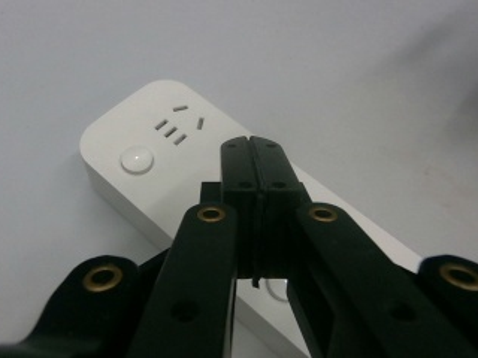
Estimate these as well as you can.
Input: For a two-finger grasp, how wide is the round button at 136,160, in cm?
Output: 1.5 cm.
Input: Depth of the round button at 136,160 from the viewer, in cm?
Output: 14.9 cm.
